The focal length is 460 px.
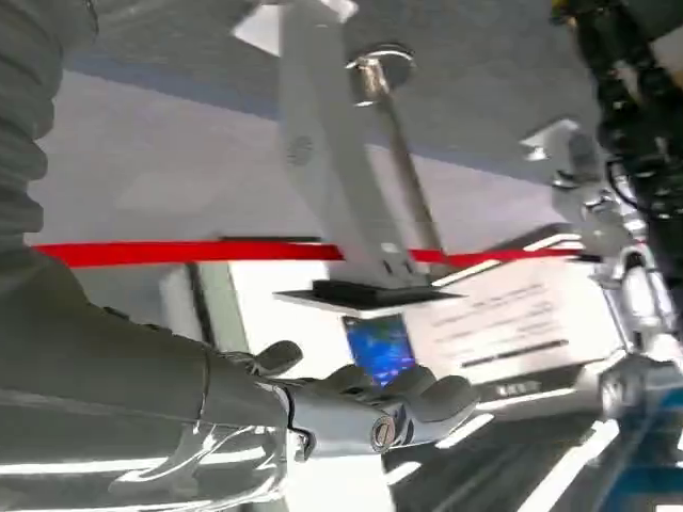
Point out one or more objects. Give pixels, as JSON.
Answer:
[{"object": "blue screen", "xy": [379, 346]}, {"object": "white signboard", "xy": [512, 321]}]

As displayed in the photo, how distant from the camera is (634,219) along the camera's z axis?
1.558 m

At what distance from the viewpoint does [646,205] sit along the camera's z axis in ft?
4.892

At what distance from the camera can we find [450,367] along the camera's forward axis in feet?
24.169

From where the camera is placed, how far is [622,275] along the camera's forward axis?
1.440m

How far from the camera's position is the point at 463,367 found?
722.8 centimetres

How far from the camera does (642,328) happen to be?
1.400 m

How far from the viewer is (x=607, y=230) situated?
4.889 ft
